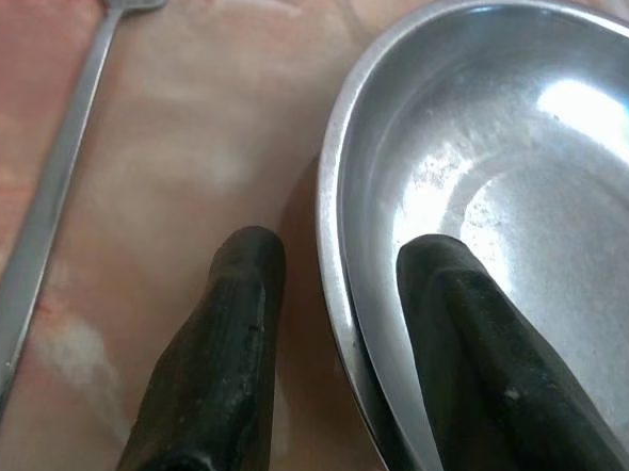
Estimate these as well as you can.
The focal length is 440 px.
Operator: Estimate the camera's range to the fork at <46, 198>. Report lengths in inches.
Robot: Estimated at 4.4 in.
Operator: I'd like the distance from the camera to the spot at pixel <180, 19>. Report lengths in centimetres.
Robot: Close to 14.8 cm.
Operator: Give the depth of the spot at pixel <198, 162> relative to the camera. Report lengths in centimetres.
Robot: Maybe 12.8 cm.
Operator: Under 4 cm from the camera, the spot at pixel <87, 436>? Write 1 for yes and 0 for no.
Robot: 0
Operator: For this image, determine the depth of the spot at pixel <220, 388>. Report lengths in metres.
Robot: Roughly 0.057 m.
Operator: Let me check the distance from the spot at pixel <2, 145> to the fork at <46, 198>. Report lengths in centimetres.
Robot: I get 2.0 cm.
